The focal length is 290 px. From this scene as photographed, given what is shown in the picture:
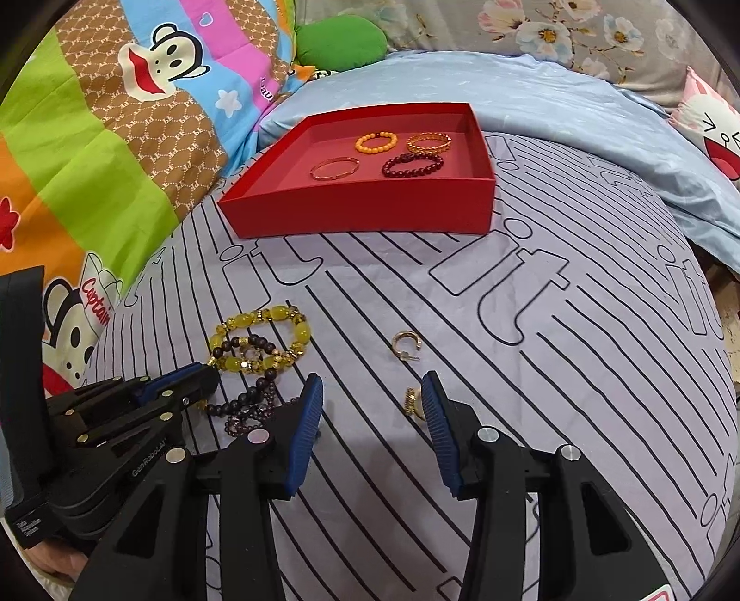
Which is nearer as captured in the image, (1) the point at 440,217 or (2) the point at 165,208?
(1) the point at 440,217

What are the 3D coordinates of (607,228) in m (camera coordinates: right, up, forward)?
(0.222, 0.078, 0.192)

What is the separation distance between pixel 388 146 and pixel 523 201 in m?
0.19

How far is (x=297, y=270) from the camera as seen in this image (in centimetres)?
22.2

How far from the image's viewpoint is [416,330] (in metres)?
0.17

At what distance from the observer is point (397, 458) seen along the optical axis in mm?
134

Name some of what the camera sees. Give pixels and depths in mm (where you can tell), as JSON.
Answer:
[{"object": "dark red bracelet", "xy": [413, 165]}, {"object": "orange bracelet", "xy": [376, 140]}, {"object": "light blue pillow", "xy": [532, 102], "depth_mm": 339}, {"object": "gold ring", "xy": [413, 401]}, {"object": "thin bangle", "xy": [334, 168]}, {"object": "gold hoop earring", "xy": [405, 345]}]

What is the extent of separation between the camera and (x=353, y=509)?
0.397 feet

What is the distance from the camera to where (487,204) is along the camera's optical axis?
18.3cm

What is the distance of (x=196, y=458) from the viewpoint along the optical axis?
2.71 inches

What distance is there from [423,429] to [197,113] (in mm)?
522

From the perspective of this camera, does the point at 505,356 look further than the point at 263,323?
No

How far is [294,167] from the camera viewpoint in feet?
1.12

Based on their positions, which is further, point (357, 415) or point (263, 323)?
point (263, 323)

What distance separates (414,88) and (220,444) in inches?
23.37

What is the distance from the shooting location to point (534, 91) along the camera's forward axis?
38.4 cm

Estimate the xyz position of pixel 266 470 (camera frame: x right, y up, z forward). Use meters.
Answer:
(-0.029, -0.044, 0.067)

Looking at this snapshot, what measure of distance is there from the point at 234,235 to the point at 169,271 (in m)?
0.09
